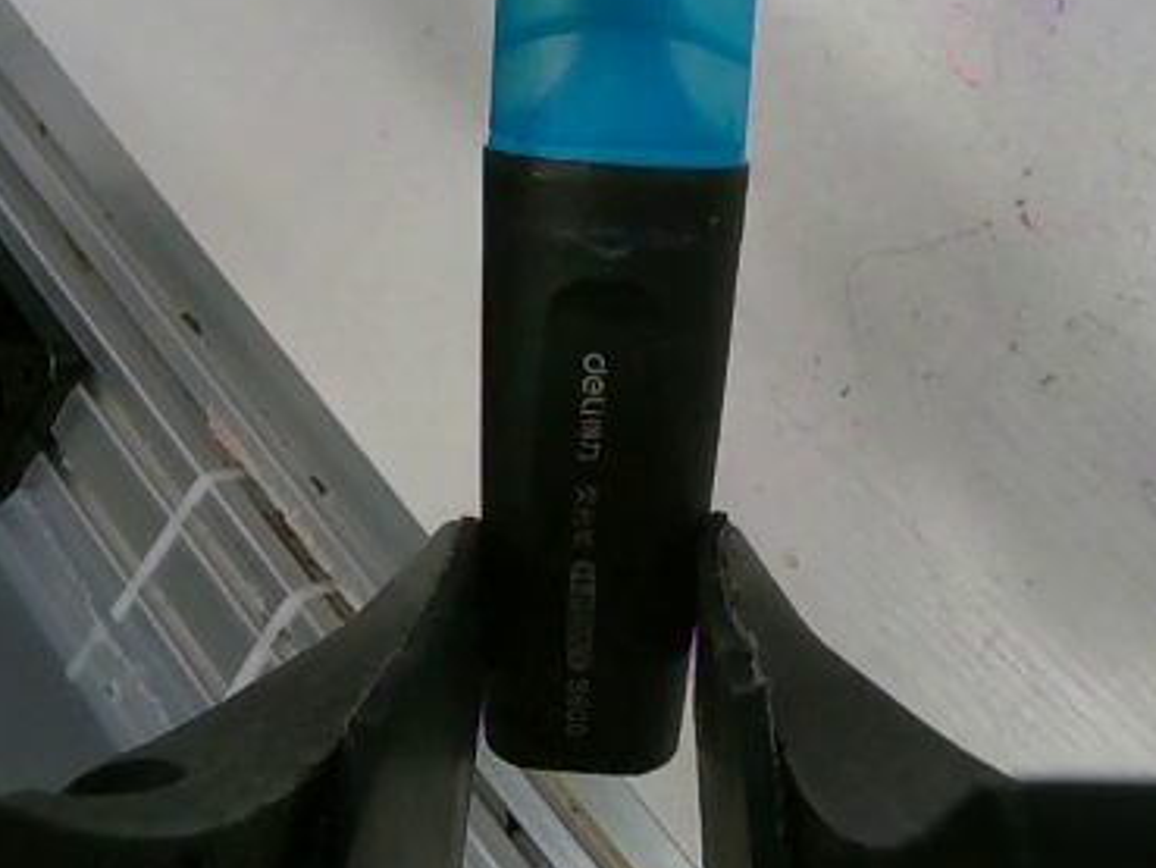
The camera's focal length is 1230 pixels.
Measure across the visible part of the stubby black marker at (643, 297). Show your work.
True span ≈ 2.6 cm
Edge pixels: (488, 288), (732, 303)
Span in the image = √((732 - 488)² + (303 - 288)²) = 244 px
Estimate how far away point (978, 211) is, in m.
0.246
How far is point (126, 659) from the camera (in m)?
0.378
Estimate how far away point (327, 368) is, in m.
0.331
